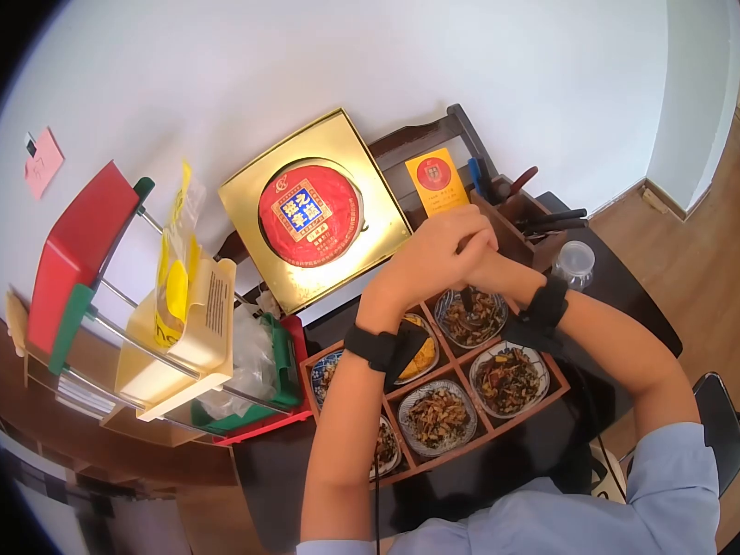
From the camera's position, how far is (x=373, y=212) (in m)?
0.490

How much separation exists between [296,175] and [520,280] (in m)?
0.395

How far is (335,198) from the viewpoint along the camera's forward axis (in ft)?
1.558

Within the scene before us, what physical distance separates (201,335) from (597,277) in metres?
1.561

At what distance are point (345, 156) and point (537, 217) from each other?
33.5 centimetres

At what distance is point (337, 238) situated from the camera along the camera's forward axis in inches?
19.30

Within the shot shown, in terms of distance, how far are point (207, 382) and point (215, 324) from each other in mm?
72

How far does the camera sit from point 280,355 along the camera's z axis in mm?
426

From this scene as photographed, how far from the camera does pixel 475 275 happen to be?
0.241 meters

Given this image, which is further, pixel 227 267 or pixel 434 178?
pixel 434 178

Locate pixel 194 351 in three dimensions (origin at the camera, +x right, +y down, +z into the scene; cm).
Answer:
(-21.0, 8.4, 28.1)

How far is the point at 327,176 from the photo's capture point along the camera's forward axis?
469mm

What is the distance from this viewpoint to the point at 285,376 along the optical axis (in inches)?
17.24

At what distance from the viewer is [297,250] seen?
49.3 centimetres

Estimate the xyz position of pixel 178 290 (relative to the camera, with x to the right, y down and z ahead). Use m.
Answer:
(-0.200, 0.012, 0.248)

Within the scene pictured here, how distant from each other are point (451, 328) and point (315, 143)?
0.388m

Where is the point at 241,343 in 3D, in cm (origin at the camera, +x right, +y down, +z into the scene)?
(-21.6, 10.7, 43.1)

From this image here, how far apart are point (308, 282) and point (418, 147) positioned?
330 millimetres

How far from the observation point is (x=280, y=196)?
1.538ft
